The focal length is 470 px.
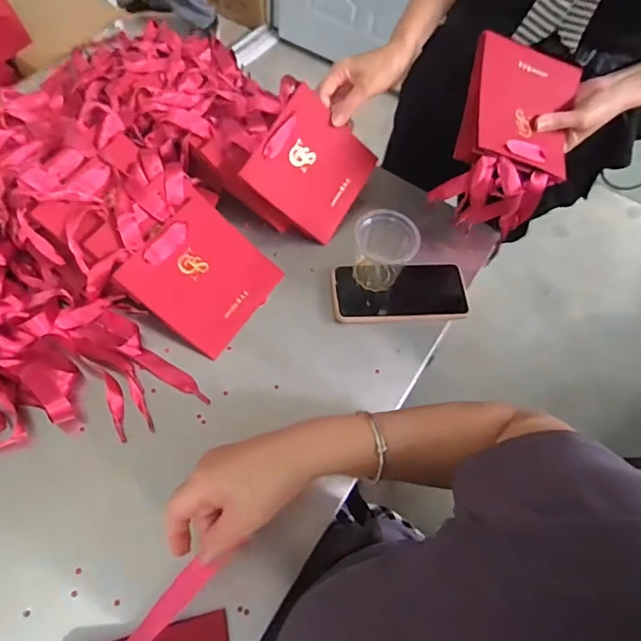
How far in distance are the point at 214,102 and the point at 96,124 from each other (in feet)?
0.48

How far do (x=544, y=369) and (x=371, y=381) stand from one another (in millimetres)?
1362

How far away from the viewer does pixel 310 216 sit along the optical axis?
600 mm

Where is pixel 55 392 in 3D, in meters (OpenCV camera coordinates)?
(-0.260, 0.071, 0.459)

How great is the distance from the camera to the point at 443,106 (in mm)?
674

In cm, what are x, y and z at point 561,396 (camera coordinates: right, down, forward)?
(84.6, 26.8, 164.2)

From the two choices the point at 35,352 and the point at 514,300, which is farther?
the point at 514,300

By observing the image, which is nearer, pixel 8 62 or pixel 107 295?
pixel 107 295

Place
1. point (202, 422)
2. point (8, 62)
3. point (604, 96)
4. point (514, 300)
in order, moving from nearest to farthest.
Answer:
point (202, 422) → point (604, 96) → point (8, 62) → point (514, 300)

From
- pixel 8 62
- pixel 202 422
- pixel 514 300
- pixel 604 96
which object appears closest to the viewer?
pixel 202 422

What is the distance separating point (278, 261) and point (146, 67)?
12.12 inches

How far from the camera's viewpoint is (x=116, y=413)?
48.2 cm

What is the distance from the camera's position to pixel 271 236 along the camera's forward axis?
2.032 feet

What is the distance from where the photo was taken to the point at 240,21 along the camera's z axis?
6.586 feet

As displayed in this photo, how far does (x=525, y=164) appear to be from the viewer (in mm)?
542

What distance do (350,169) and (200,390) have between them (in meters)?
0.34

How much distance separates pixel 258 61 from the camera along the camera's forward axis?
2071 mm

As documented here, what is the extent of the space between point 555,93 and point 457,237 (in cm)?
19.9

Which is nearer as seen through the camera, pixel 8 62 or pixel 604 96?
pixel 604 96

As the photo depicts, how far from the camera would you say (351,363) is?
524 mm

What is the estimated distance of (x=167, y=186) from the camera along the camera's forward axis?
54.7 centimetres

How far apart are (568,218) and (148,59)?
59.20 inches

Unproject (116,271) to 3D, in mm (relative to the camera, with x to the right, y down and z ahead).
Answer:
(-218, -52, 500)
